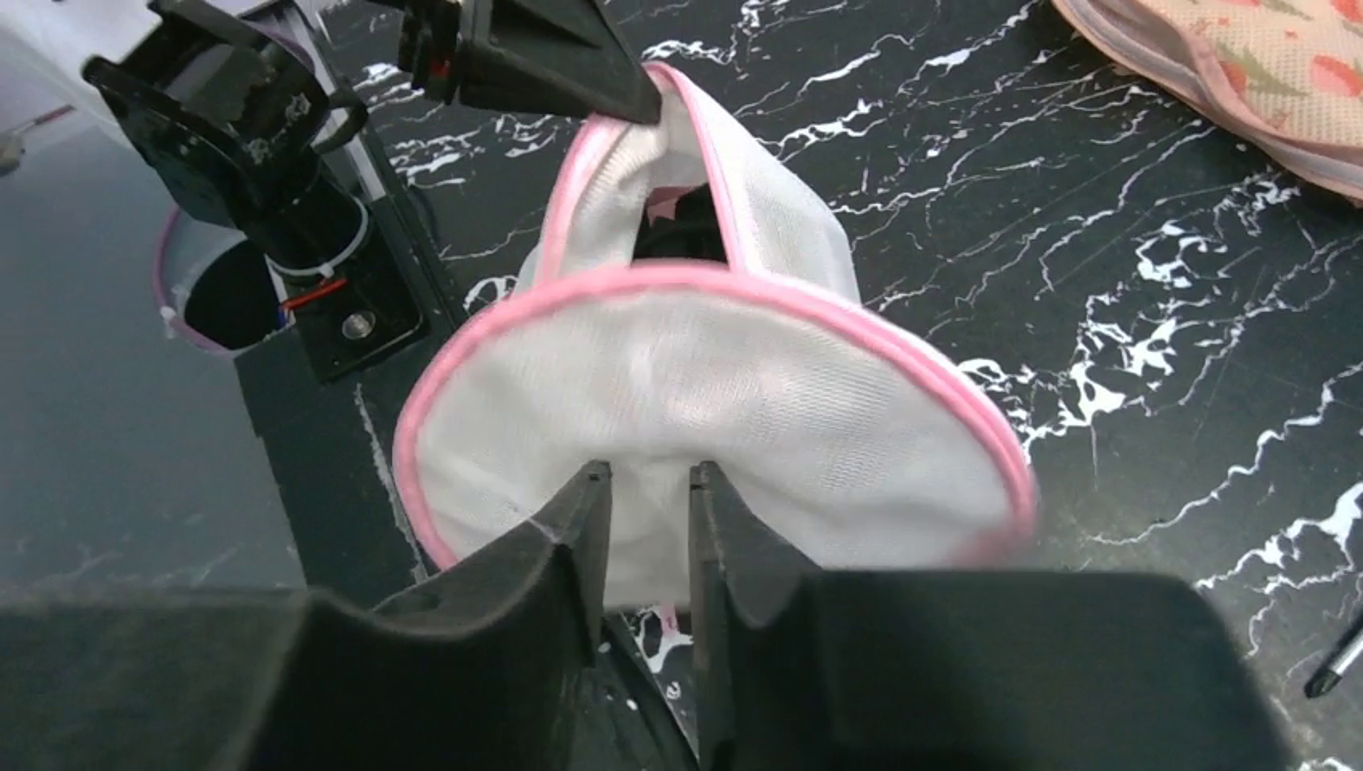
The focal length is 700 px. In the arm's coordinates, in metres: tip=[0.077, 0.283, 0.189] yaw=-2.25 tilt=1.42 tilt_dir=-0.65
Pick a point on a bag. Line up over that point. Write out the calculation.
Bag: pixel (654, 365)
Going straight down, the gripper lands at: (741, 640)
Error right in the picture ≈ 0.002 m
Error up in the picture ≈ 0.030 m
Picture right, in the arm's axes = (cos(yaw), sin(yaw)) = (cos(-2.25), sin(-2.25)) = (-0.628, -0.778)
Picture up, in the arm's axes = (-sin(yaw), cos(yaw)) = (0.778, -0.628)
Move = error right * picture right + error up * picture up = 0.002 * (-0.628, -0.778) + 0.030 * (0.778, -0.628) = (0.022, -0.020) m
New position = tip + move = (0.077, 0.283) + (0.022, -0.020) = (0.099, 0.263) m
Length of the move = sqrt(0.022^2 + (-0.020)^2) = 0.030 m
Lined up before moving (within 0.02 m)? 0.030 >= 0.02, so no
